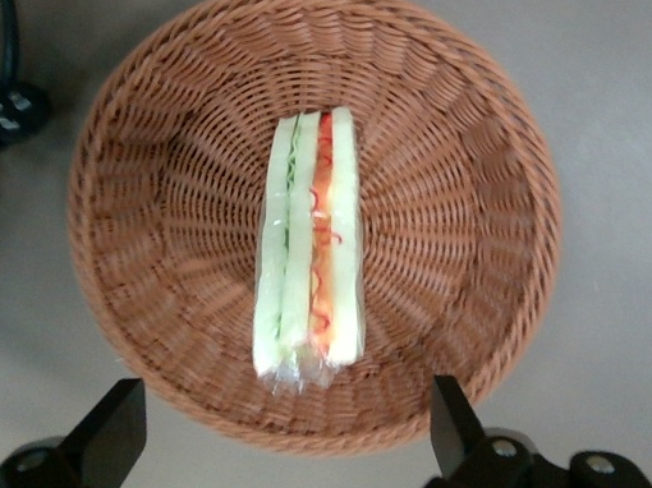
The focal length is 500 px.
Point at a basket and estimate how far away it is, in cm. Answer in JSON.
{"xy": [458, 105], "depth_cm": 29.7}
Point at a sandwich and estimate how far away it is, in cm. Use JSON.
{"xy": [310, 253], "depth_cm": 24.9}
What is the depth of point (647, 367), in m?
0.351
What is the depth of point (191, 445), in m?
0.383
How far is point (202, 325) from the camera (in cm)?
34.4
